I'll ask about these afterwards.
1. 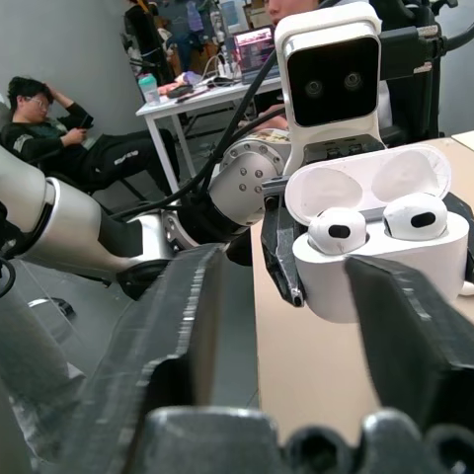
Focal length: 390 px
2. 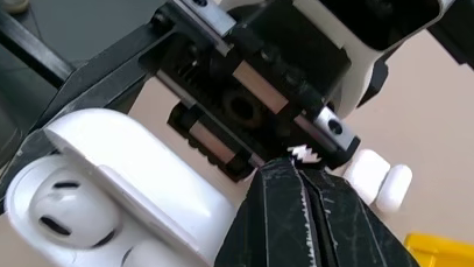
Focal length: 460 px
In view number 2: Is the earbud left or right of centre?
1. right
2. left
2.
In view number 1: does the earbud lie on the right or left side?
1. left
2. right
2.
